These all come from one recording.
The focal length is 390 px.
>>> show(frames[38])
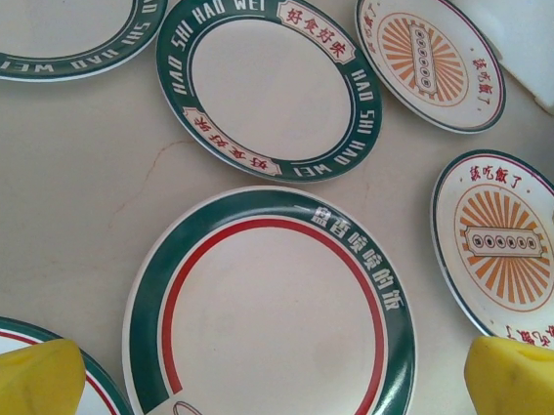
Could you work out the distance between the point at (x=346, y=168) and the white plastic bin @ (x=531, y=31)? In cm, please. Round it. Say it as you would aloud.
twenty-eight centimetres
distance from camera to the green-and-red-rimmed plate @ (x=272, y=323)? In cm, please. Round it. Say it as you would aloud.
twenty-four centimetres
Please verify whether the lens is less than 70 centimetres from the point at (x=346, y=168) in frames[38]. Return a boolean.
true
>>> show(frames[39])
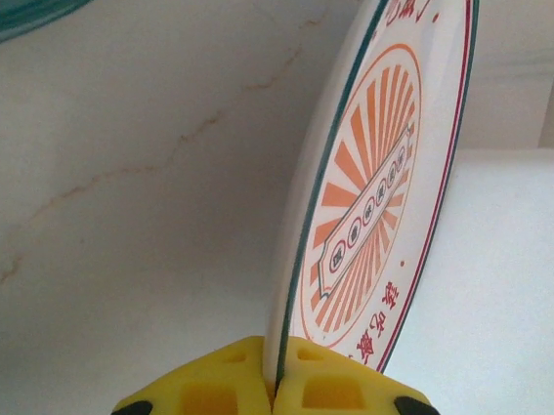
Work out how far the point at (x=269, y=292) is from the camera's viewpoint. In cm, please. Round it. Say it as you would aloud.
fourteen centimetres
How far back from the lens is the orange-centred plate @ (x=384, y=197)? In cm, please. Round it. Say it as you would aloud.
fifteen centimetres
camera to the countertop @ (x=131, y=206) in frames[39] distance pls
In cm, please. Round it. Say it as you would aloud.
ten centimetres
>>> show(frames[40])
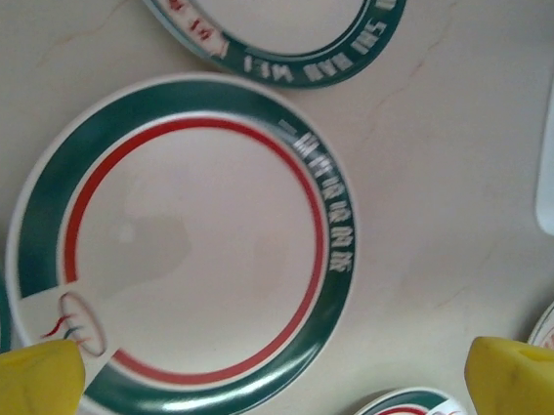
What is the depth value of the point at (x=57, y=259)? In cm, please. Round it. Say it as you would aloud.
seventeen centimetres
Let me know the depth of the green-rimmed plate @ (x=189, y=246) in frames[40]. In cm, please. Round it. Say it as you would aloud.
twenty centimetres
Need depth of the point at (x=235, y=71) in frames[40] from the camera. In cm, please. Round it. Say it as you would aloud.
twenty centimetres
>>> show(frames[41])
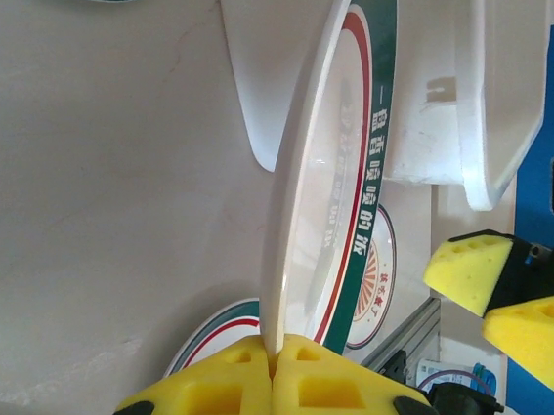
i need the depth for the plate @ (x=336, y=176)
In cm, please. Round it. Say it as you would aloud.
eighteen centimetres
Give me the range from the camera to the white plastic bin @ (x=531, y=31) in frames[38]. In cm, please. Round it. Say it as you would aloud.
thirty-nine centimetres
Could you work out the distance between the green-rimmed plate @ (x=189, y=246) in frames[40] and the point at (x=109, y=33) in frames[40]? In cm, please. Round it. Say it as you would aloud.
eleven centimetres
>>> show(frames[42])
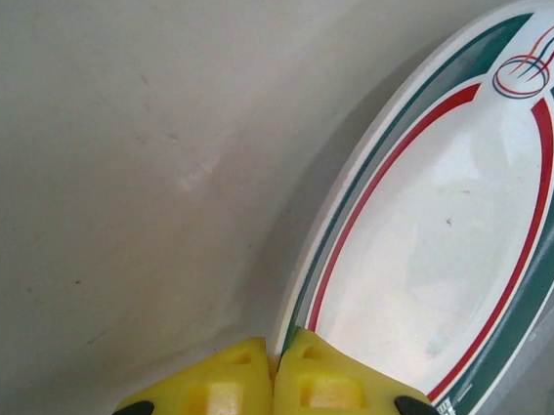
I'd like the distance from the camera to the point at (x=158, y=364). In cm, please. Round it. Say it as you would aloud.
nine centimetres
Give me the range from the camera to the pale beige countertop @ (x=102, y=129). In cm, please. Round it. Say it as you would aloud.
six centimetres
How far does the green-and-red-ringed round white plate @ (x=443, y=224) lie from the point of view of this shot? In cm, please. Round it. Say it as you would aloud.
thirteen centimetres
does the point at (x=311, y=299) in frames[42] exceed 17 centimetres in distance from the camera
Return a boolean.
false
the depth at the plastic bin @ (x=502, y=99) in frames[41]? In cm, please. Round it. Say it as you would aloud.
forty-four centimetres
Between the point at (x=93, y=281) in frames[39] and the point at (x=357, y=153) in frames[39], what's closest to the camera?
the point at (x=93, y=281) in frames[39]
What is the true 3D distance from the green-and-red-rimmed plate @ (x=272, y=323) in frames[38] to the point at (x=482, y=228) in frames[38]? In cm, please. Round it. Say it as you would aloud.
twenty-one centimetres
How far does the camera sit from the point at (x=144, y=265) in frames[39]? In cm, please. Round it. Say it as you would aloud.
ten centimetres
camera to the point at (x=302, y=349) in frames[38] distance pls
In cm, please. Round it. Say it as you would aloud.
twenty-four centimetres
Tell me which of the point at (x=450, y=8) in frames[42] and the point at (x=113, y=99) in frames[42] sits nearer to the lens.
the point at (x=113, y=99) in frames[42]
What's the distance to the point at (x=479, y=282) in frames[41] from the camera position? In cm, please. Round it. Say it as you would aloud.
twenty-six centimetres
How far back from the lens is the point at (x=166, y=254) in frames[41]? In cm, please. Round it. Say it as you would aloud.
twenty-six centimetres
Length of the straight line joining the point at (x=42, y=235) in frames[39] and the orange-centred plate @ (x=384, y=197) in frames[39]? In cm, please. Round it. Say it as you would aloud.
twelve centimetres
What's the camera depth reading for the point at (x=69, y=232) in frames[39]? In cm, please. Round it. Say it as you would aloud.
nine centimetres
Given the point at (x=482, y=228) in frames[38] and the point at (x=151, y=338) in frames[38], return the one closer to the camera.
the point at (x=151, y=338) in frames[38]
